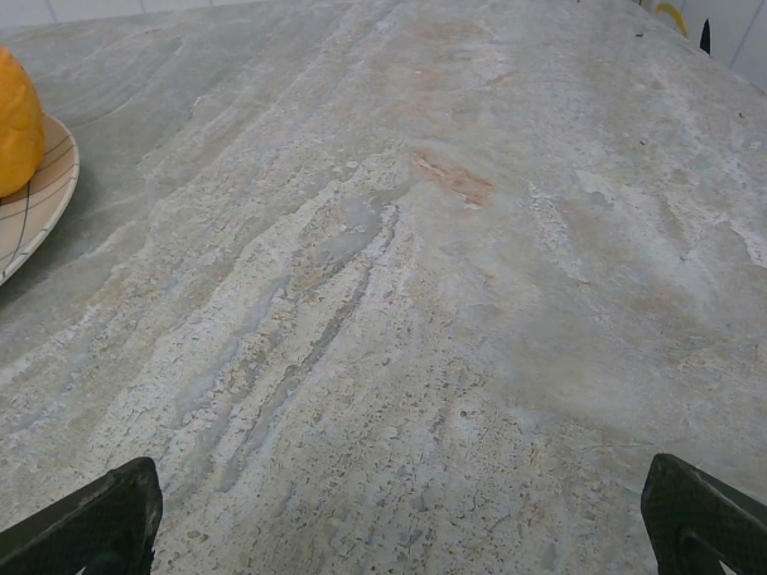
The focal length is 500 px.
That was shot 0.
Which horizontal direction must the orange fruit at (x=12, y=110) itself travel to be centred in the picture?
right
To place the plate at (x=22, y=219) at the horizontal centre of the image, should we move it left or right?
right
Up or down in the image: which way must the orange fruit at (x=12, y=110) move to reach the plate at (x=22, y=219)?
down
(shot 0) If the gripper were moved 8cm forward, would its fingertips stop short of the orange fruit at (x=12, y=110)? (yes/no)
yes
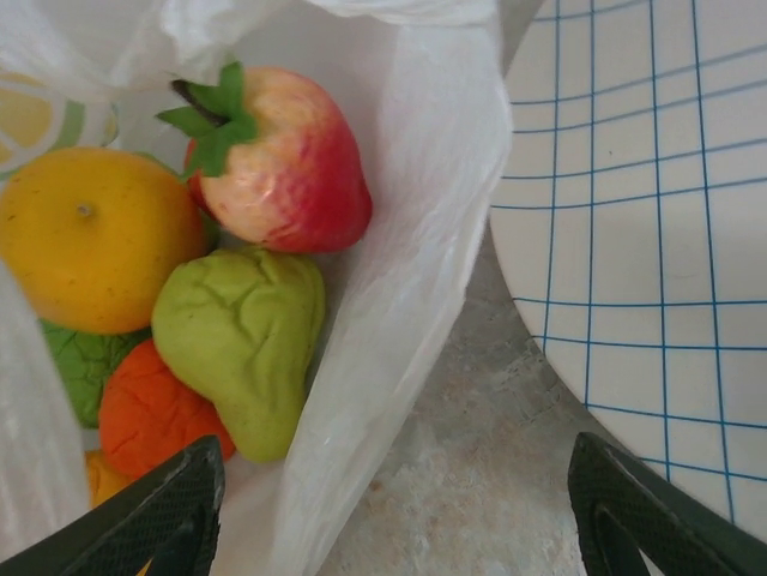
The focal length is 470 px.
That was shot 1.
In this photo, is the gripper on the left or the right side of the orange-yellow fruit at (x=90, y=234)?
right
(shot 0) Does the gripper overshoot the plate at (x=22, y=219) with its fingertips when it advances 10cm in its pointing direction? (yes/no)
no
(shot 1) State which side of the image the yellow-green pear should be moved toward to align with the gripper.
right
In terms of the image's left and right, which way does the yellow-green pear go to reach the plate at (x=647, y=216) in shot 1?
right
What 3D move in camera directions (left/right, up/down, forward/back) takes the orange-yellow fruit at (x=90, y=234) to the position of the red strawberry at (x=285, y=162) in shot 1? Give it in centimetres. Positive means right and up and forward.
[+7.7, +1.9, -2.6]
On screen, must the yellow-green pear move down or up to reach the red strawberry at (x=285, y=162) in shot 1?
up
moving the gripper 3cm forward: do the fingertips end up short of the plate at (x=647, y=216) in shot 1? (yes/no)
yes
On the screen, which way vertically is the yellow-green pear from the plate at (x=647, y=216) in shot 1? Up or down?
down
